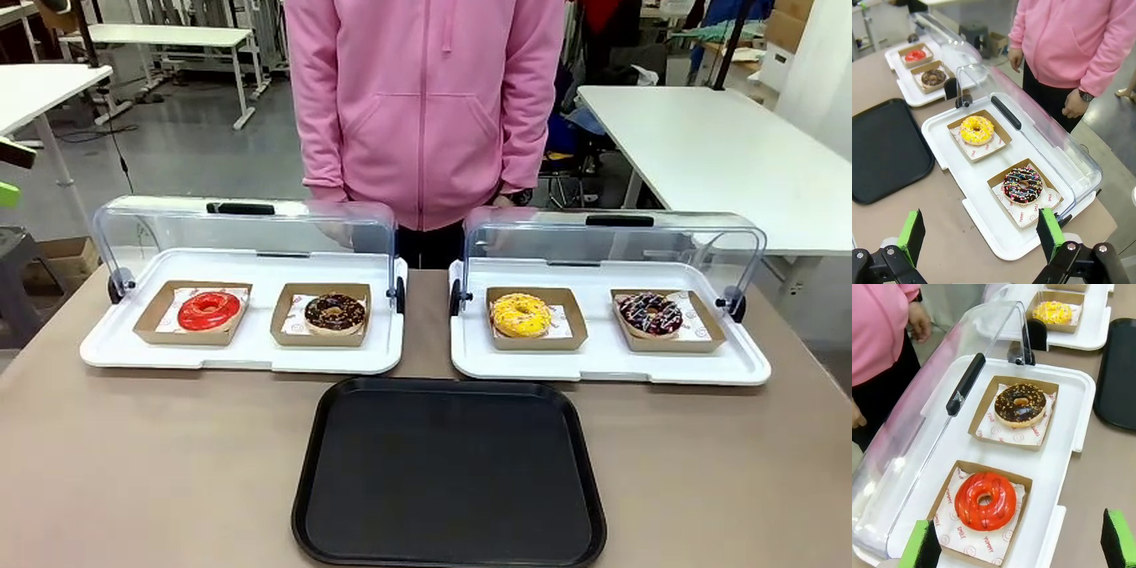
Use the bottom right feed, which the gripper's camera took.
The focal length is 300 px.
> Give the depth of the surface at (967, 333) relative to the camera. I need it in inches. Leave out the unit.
16.5
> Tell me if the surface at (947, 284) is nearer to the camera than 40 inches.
No.
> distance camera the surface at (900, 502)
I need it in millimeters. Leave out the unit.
303
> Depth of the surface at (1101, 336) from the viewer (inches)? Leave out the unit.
24.9
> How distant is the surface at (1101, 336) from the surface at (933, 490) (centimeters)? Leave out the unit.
48.1
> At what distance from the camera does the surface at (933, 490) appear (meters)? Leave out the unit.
0.490
